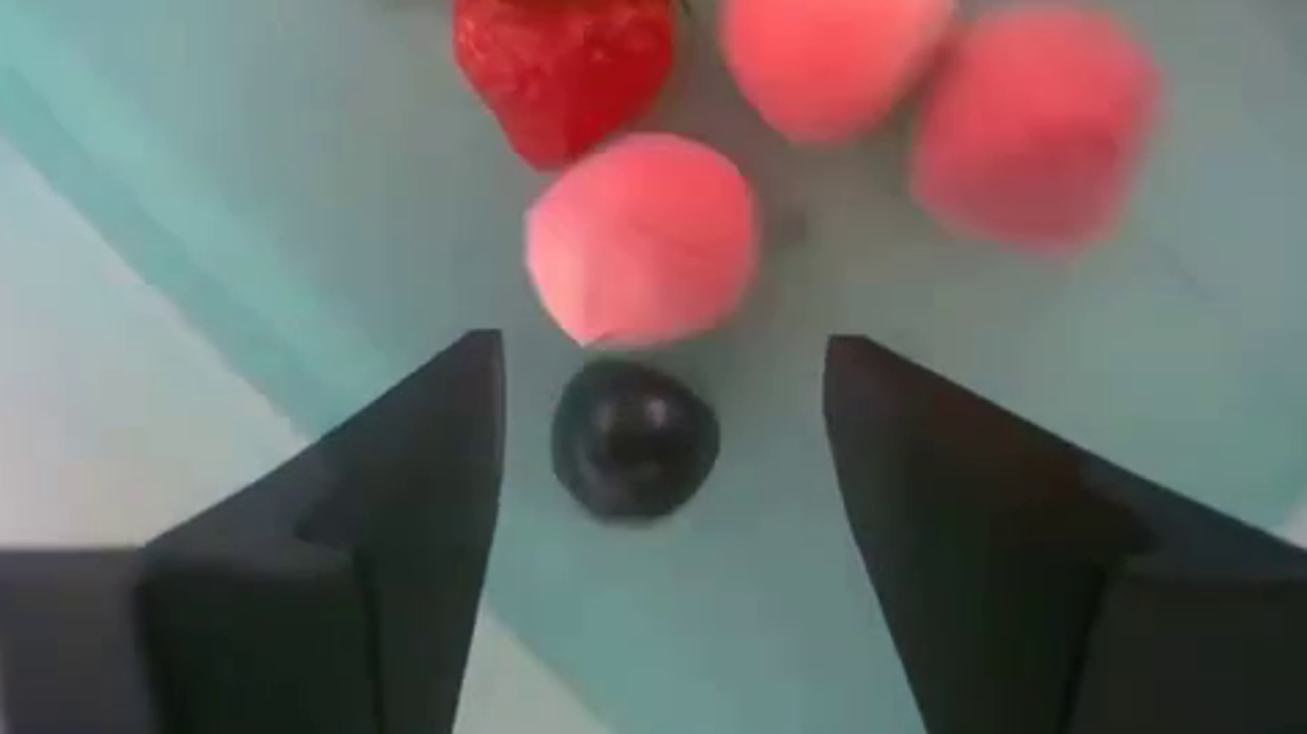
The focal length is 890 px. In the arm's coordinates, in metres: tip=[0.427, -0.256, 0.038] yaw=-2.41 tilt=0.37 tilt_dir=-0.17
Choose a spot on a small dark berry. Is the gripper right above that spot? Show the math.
Small dark berry: pixel (634, 439)
Going straight down, the gripper lands at: (709, 346)
Offset right in the image ≈ -0.009 m
Offset up in the image ≈ -0.012 m
Image right, in the arm's axes = (cos(yaw), sin(yaw)) = (cos(-2.41), sin(-2.41)) = (-0.744, -0.668)
Image up, in the arm's axes = (-sin(yaw), cos(yaw)) = (0.668, -0.744)
Move = offset right × image right + offset up × image up = -0.009 × (-0.744, -0.668) + (-0.012) × (0.668, -0.744) = (-0.001, 0.015) m
Goal = tip + move = (0.427, -0.256) + (-0.001, 0.015) = (0.426, -0.241) m
Length of the move = √((-0.001)² + 0.015²) = 0.015 m
Lined up (within 0.02 m)? 0.015 < 0.02, so yes
